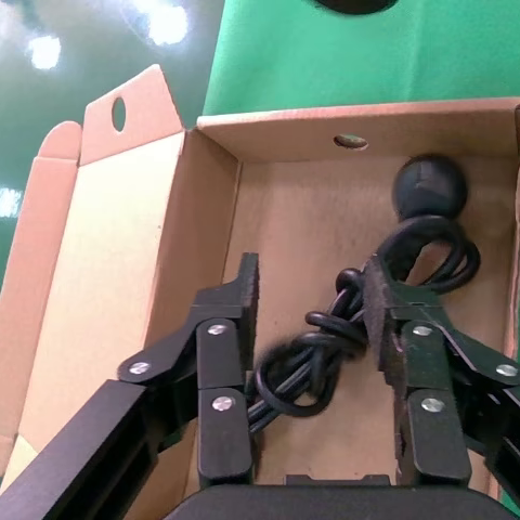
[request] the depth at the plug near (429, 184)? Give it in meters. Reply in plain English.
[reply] Along the camera's viewing axis, the plug near (429, 184) is 0.239 meters out.
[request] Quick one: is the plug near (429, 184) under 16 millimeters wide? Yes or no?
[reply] no
